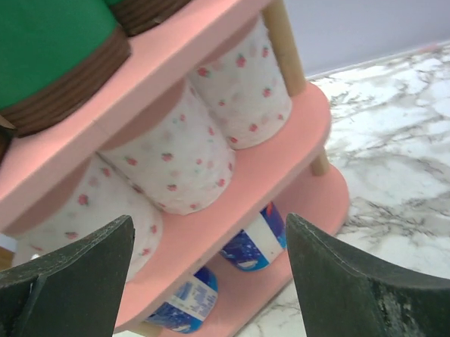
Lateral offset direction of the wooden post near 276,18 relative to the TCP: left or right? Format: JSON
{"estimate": "right"}
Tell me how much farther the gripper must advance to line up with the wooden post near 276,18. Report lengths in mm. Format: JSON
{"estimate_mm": 237}
